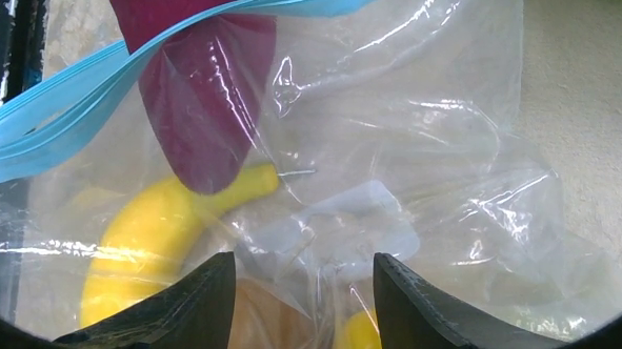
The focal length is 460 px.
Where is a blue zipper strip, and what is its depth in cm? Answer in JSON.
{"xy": [2, 150], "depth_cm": 16.5}
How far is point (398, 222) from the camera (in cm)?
19.7
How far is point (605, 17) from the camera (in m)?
0.195
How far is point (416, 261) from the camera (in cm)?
19.7
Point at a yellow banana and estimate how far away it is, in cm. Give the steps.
Pixel: (155, 230)
Endpoints: (134, 198), (185, 255)
Size in the image = sqrt((185 - 134)**2 + (255 - 198)**2) = 76 px
Actual size ~ 3.2 cm
Distance = focal length * actual size / size in the image = 460 * 3.2 / 76 = 19.4 cm
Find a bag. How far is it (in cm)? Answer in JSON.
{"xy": [389, 169], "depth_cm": 19.8}
